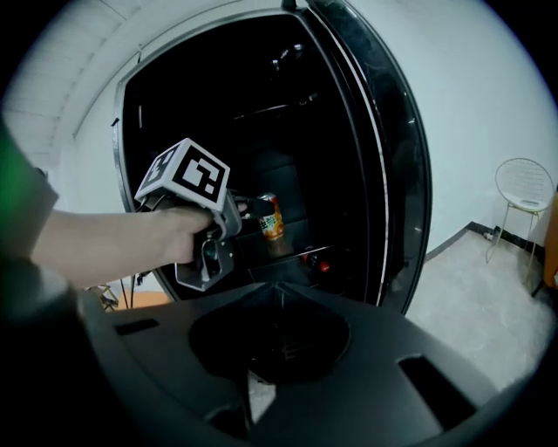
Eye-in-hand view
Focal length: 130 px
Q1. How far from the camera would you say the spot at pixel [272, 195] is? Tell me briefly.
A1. Maybe 0.336 m.

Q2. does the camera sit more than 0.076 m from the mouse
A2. I don't see the mouse anywhere in the frame.

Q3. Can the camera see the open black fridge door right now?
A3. yes

